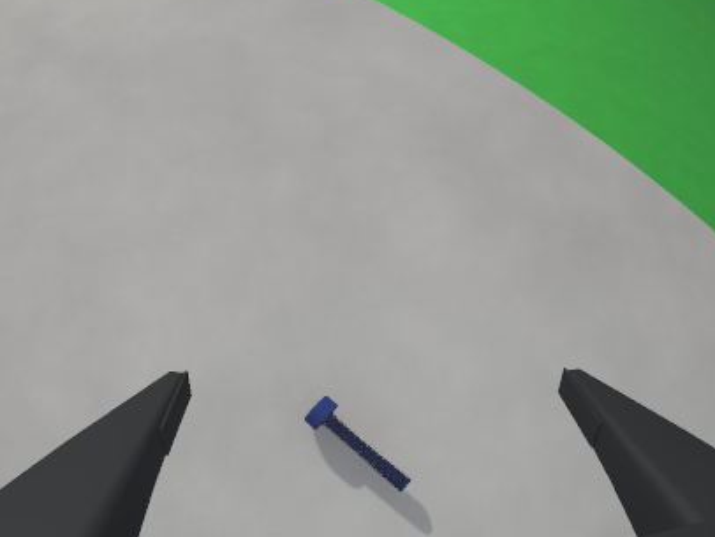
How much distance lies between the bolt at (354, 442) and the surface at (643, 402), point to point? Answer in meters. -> 0.120 m
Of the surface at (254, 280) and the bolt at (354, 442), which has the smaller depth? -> the bolt at (354, 442)
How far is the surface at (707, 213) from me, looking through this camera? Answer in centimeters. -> 105.6 cm
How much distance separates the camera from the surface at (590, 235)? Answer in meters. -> 0.216 m
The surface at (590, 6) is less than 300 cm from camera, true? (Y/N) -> Y
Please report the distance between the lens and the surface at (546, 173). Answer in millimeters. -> 228 mm
